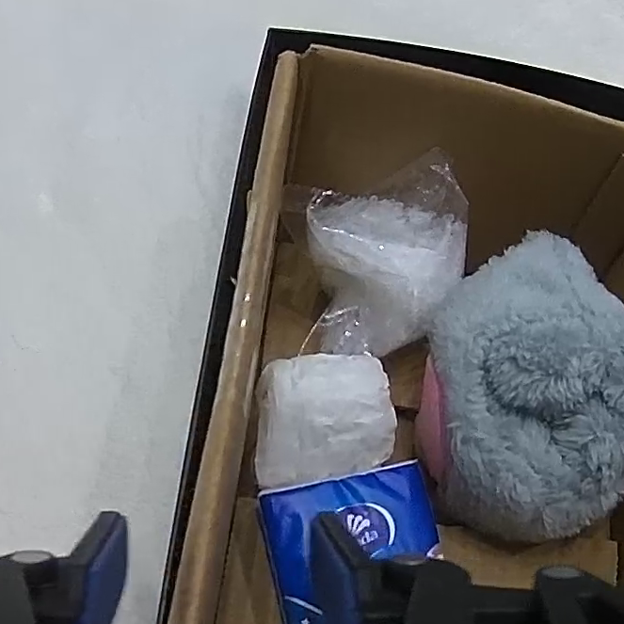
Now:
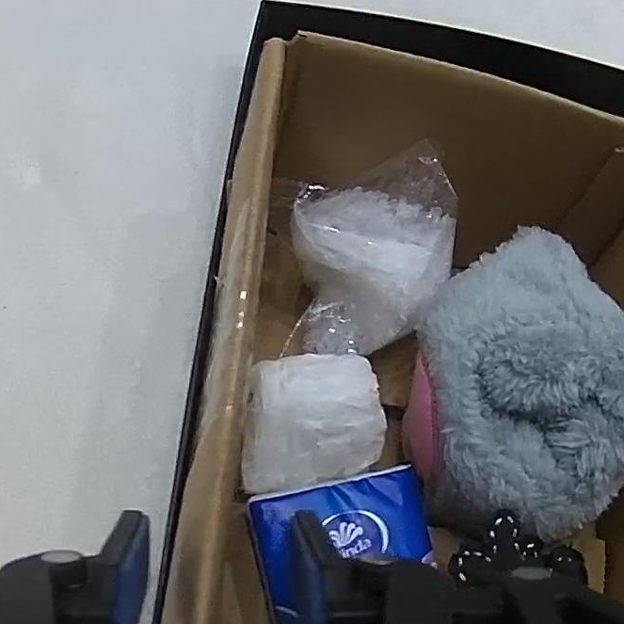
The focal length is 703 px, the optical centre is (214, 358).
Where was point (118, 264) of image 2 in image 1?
[135, 275]
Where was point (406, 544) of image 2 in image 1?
[412, 537]
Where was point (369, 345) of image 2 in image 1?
[383, 348]
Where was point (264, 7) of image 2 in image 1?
[272, 35]
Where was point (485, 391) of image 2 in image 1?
[491, 387]
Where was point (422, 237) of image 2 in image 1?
[433, 242]
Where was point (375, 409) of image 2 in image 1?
[385, 407]
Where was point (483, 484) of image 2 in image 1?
[489, 478]
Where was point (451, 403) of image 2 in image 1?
[457, 398]
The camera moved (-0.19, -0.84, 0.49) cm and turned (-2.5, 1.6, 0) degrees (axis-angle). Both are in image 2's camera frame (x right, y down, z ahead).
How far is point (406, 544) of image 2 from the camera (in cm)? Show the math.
Match in image 1: (412, 537)
Lens distortion: too large to triangulate
Depth by eye ≈ 18.1 cm
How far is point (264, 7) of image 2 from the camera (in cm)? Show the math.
Match in image 1: (272, 35)
Lens distortion: too large to triangulate
Depth by eye ≈ 29.9 cm
